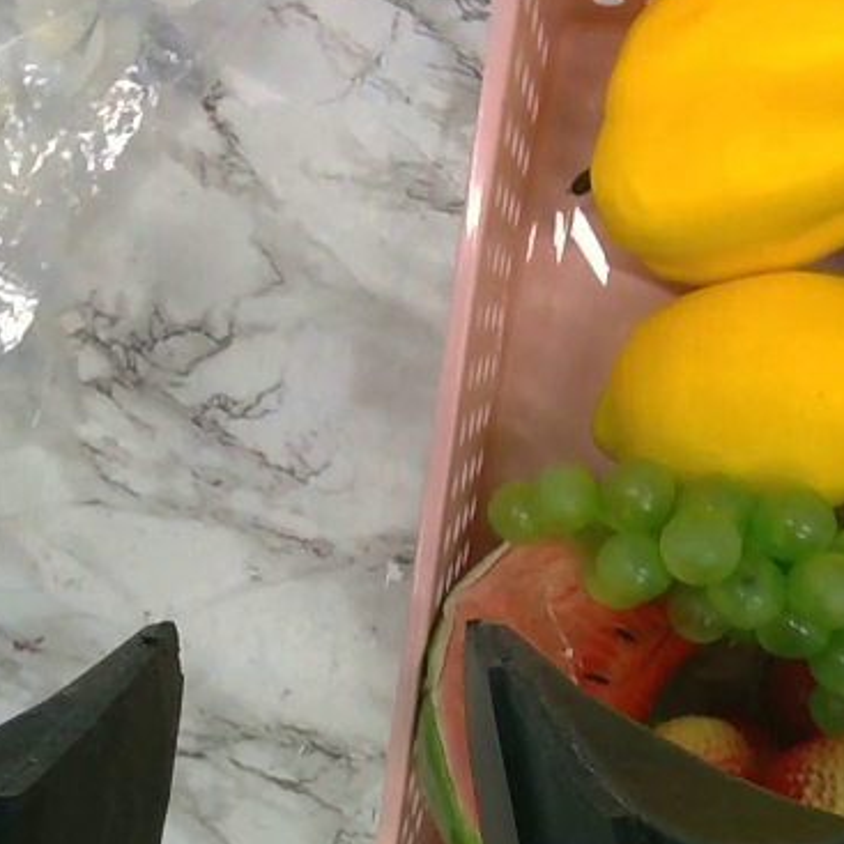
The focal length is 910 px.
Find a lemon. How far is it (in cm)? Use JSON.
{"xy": [796, 376], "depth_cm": 22.2}
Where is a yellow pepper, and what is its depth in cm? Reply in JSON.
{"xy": [796, 106], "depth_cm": 20.0}
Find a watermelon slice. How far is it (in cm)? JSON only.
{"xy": [617, 656], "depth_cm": 24.3}
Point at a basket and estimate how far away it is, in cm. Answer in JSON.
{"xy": [546, 284], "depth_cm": 28.8}
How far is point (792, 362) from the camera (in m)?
0.223
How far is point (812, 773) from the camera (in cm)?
19.7
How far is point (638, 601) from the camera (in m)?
0.234
